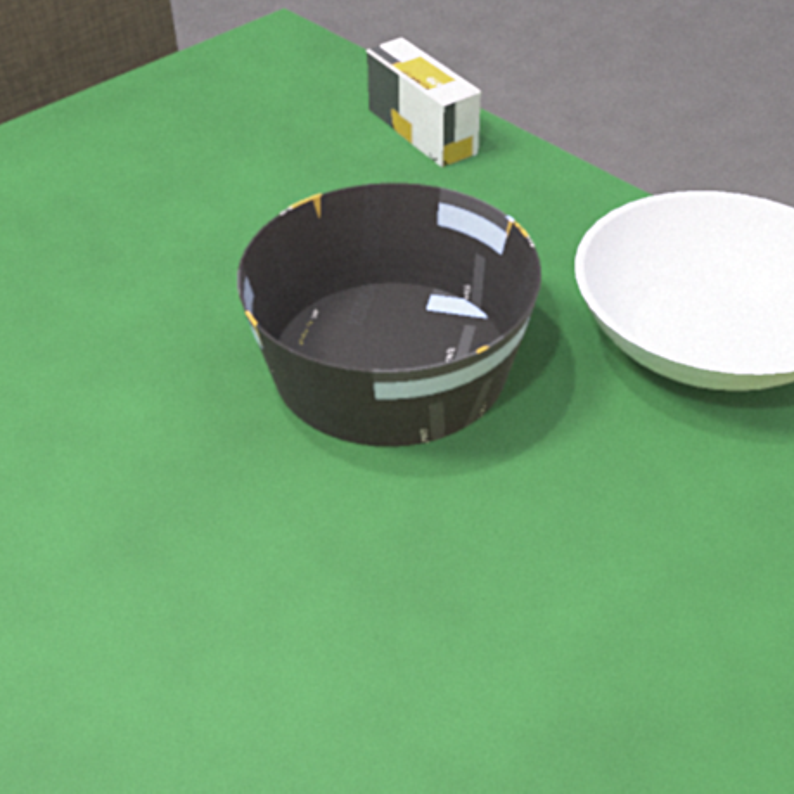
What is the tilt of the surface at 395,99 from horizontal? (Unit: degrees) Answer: 90°
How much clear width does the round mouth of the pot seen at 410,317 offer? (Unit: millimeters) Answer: 127mm
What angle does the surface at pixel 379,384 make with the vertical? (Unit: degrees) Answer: 11°
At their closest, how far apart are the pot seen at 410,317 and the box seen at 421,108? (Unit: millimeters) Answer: 98mm
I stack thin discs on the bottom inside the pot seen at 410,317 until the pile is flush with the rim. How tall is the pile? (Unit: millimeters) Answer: 51mm
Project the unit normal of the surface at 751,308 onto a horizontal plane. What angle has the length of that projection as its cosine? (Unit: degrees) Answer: 88°
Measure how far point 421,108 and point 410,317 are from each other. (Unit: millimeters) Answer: 152mm
